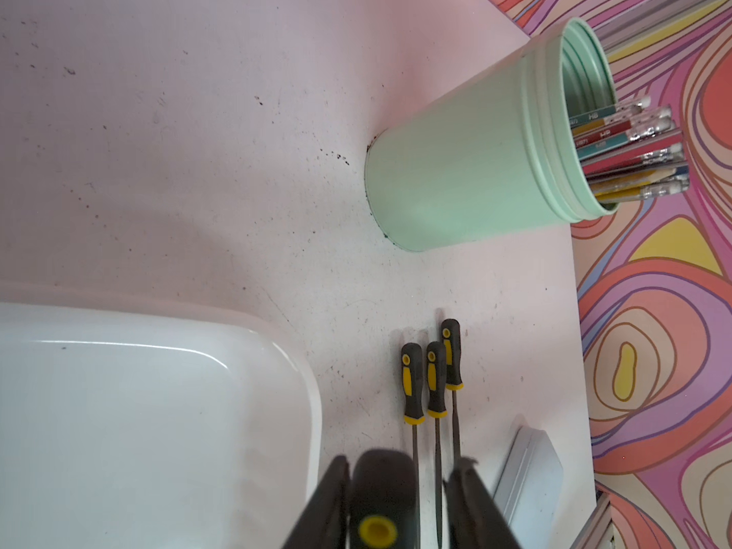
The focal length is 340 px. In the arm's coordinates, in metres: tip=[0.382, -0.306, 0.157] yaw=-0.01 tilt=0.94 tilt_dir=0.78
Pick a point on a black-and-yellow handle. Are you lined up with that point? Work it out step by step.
Black-and-yellow handle: pixel (378, 500)
Spot straight below the gripper: (228, 406)
Error right in the picture: about -0.019 m (measured in the arm's xy plane; from this camera angle, the point appears right of the landing spot)
Error up in the picture: about 0.004 m
Picture right, in the arm's axes = (cos(yaw), sin(yaw)) = (cos(-0.01), sin(-0.01)) = (1.000, -0.010)
Picture up, in the arm's axes = (-sin(yaw), cos(yaw)) = (0.010, 1.000)
Move = error right * picture right + error up * picture up = -0.019 * (1.000, -0.010) + 0.004 * (0.010, 1.000) = (-0.019, 0.004) m
Goal = tip + move = (0.382, -0.306) + (-0.019, 0.004) = (0.363, -0.302) m
Length of the move = sqrt((-0.019)^2 + 0.004^2) = 0.019 m
Lined up (within 0.02 m)? 0.019 < 0.02, so yes
